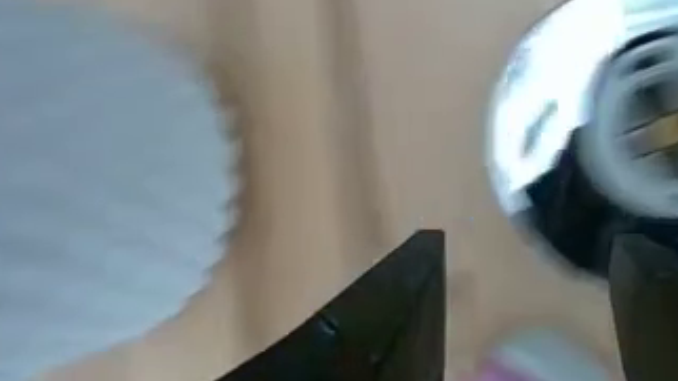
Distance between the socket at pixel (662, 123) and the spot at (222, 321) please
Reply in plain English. The Euclidean distance from the socket at pixel (662, 123) to the spot at (222, 321) measures 168 millimeters.
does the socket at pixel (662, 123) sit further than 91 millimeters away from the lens Yes
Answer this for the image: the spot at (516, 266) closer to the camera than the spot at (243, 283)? Yes
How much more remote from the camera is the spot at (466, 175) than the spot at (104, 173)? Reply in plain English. Along the optical axis, the spot at (466, 175) is offset behind the spot at (104, 173) by 39 millimeters.
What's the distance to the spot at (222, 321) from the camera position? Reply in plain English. The range from the camera to the spot at (222, 321) is 255 millimeters.
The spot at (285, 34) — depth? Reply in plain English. The spot at (285, 34) has a depth from the camera of 247 millimeters.
